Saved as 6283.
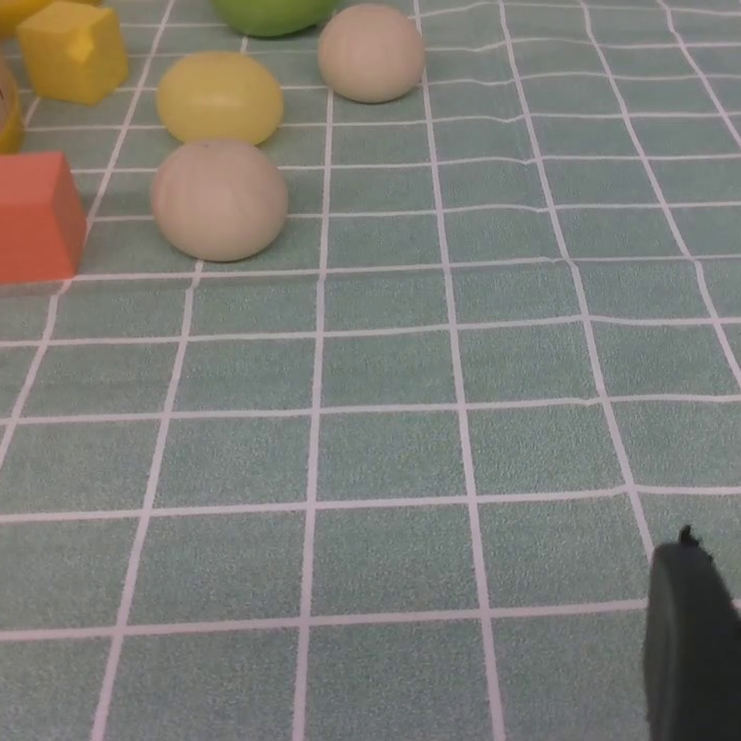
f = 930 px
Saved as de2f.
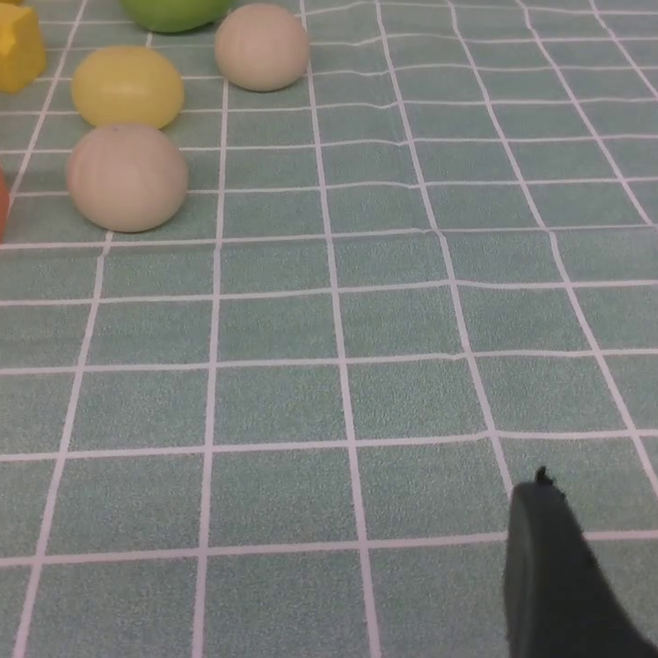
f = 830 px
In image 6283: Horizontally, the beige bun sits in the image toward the left.
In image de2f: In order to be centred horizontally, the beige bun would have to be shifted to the right.
